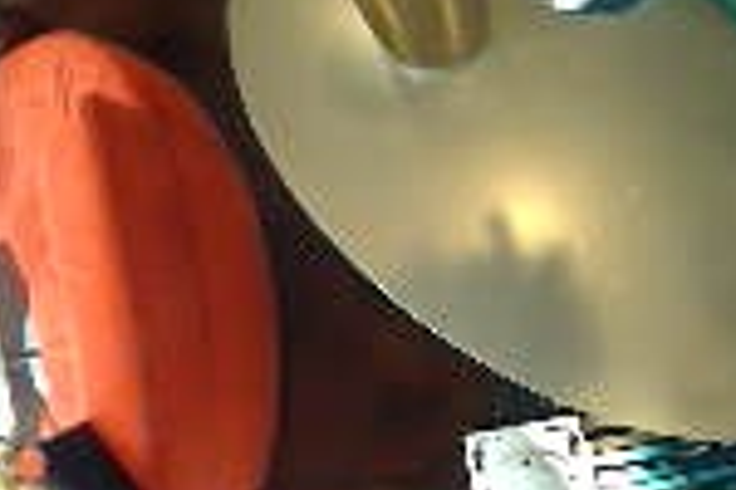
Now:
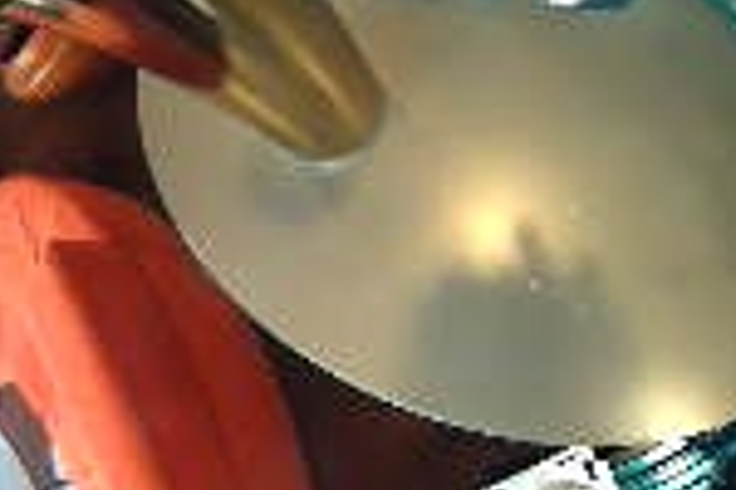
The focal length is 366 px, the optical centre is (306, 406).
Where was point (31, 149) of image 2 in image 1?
[84, 16]
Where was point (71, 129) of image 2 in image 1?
[128, 5]
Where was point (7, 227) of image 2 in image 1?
[41, 79]
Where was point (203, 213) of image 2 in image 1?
[270, 84]
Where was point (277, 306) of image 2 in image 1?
[320, 191]
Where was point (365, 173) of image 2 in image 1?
[449, 92]
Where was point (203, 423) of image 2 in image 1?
[193, 315]
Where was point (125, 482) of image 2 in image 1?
[98, 355]
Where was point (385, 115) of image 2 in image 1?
[483, 49]
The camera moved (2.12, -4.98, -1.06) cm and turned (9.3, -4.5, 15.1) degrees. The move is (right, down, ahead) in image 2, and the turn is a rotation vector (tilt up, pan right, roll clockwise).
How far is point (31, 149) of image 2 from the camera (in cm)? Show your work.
Same point in image 1: (84, 16)
Lens distortion: too large to triangulate
Estimated depth ≈ 154.3 cm
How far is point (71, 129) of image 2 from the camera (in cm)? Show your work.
Same point in image 1: (128, 5)
Lens distortion: too large to triangulate
Estimated depth ≈ 138.1 cm
